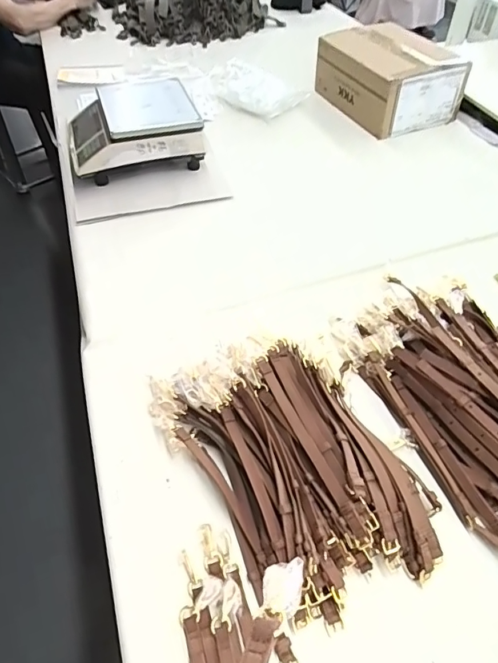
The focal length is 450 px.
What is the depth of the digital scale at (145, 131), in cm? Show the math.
Endpoints: (68, 131), (203, 131)
Physical size ≈ 33.2 cm
Size in the image = 203 − 68 = 135 px
Depth = focal length × physical size / size in the image = 450 × 33.2 / 135 = 110.7 cm
